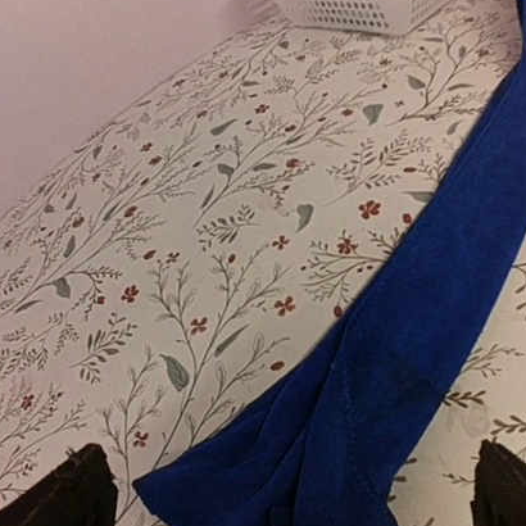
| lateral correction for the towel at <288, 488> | 0.2 centimeters left. |
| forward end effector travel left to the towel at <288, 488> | 5.9 centimeters. |
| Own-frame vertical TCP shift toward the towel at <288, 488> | Down. |
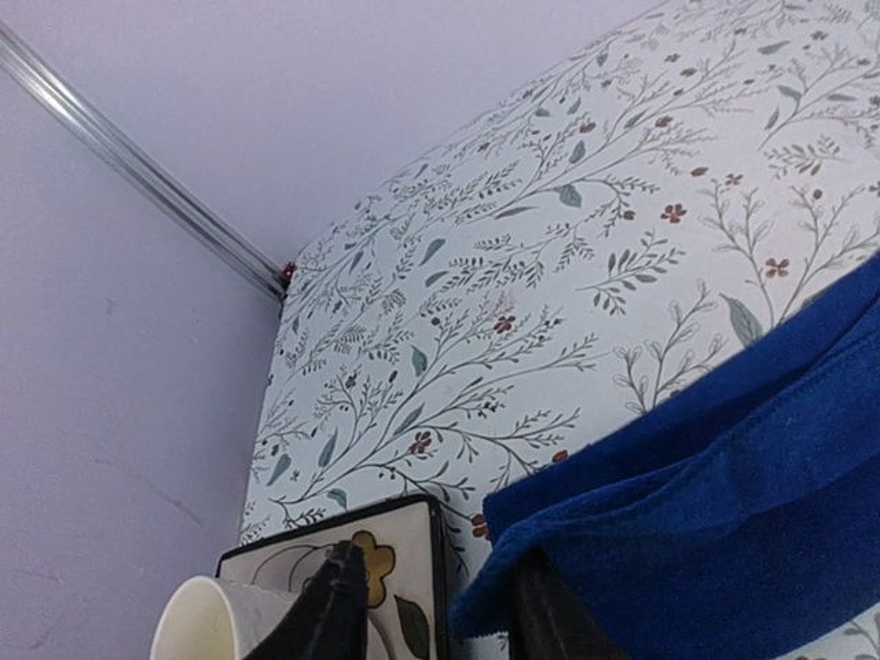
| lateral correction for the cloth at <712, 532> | 10.0 centimeters right. |
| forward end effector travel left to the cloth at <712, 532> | 3.0 centimeters. |
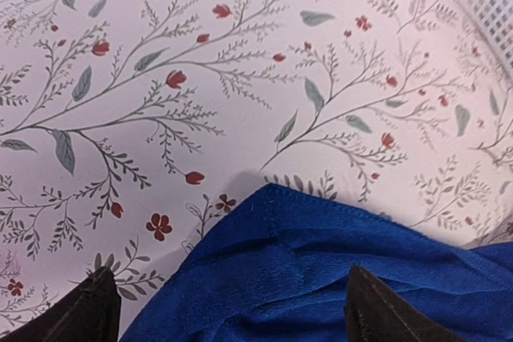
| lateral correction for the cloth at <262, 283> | 1.7 centimeters right. |
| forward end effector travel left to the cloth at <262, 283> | 4.1 centimeters. |
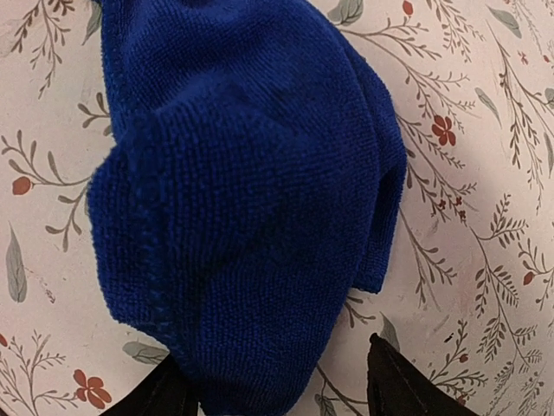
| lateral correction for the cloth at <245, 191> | 0.7 centimeters left. |
